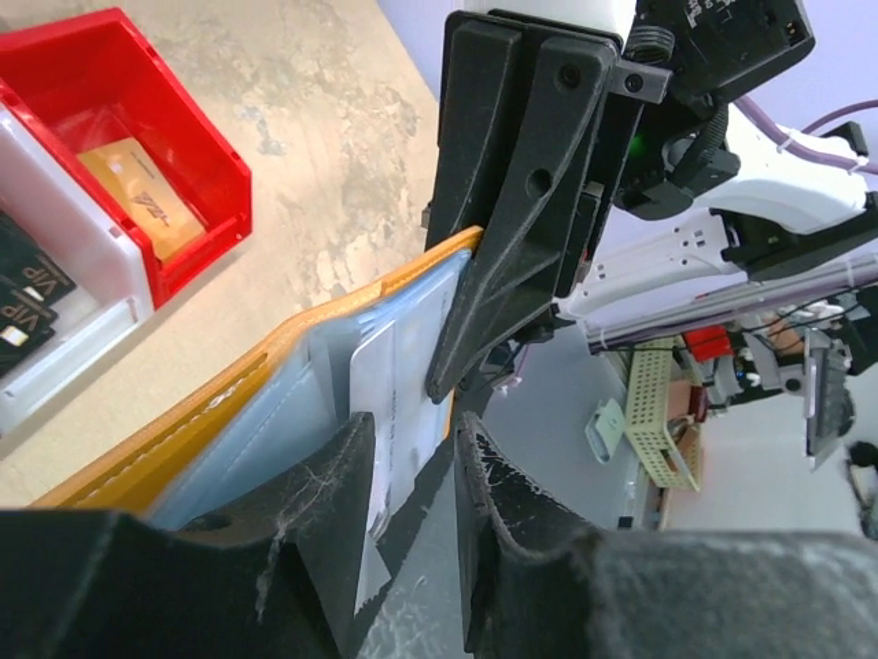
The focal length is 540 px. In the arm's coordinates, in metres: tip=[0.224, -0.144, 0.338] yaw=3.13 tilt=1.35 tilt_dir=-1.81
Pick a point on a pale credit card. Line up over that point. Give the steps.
Pale credit card: pixel (391, 391)
Where the gripper would land: (73, 510)
Error right in the picture ≈ -0.001 m
Error up in the picture ≈ 0.011 m
Picture right, in the arm's axes = (cos(yaw), sin(yaw)) = (cos(3.13), sin(3.13)) = (-1.000, 0.012)
Picture up, in the arm's axes = (-sin(yaw), cos(yaw)) = (-0.012, -1.000)
Move = error right · picture right + error up · picture up = -0.001 · (-1.000, 0.012) + 0.011 · (-0.012, -1.000) = (0.001, -0.011) m
Target = tip + move = (0.224, -0.144) + (0.001, -0.011) = (0.225, -0.155) m
Length of the move = √(0.001² + (-0.011)²) = 0.011 m
Lined up to begin with (within 0.02 m)? 0.011 < 0.02, so yes
